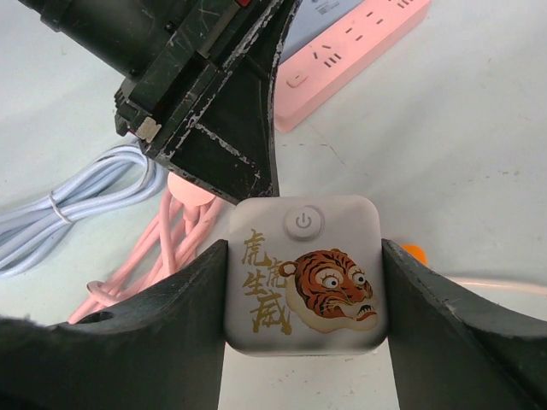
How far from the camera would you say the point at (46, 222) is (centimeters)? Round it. ~30 cm.
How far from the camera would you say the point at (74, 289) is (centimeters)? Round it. ~30 cm.
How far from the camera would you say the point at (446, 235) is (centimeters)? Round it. ~28 cm.
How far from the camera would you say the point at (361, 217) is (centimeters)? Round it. ~13 cm.
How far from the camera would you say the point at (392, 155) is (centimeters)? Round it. ~31 cm.
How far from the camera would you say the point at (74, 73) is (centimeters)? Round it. ~38 cm.
